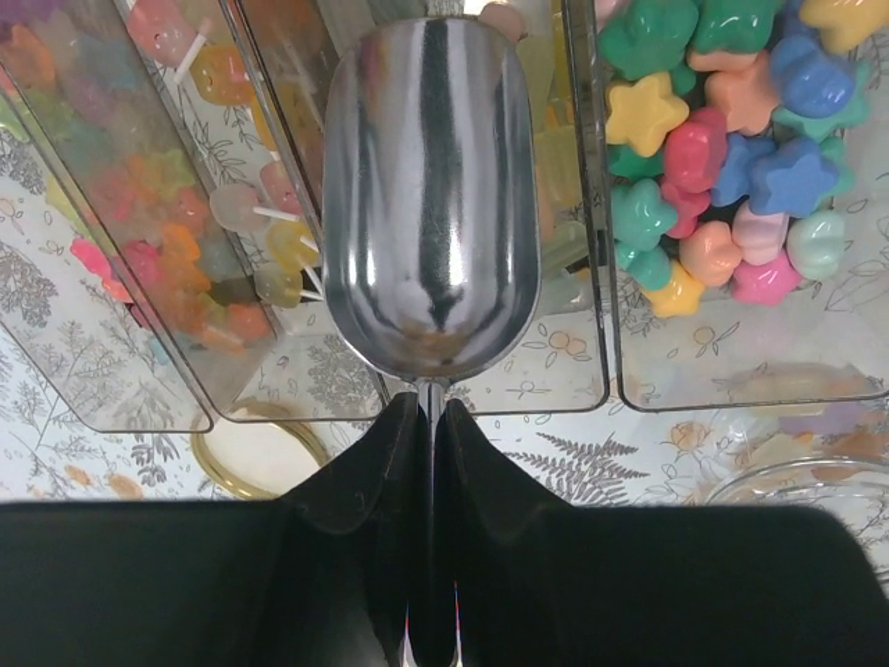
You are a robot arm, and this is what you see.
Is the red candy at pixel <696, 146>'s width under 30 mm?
yes
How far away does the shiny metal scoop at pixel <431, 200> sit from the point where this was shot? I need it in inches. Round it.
5 in or so.
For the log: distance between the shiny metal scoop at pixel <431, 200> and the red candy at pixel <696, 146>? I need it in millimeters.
They're about 88 mm apart.
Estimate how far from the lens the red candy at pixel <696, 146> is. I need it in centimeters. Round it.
Its depth is about 15 cm.
